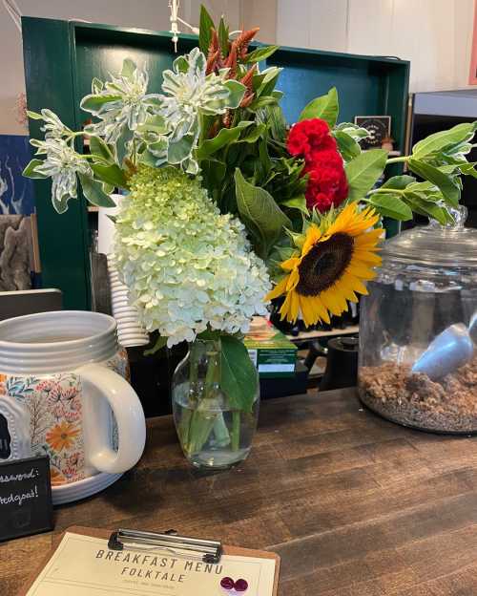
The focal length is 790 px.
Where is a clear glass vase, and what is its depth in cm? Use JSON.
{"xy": [210, 411], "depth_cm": 88.6}
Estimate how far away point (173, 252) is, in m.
0.748
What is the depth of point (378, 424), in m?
1.026
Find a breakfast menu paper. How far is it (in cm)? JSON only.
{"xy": [143, 572], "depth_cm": 73.5}
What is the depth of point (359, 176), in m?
0.840
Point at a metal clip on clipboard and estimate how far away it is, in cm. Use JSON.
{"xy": [166, 544], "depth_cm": 76.2}
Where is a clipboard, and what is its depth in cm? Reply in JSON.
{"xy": [108, 535], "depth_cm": 78.2}
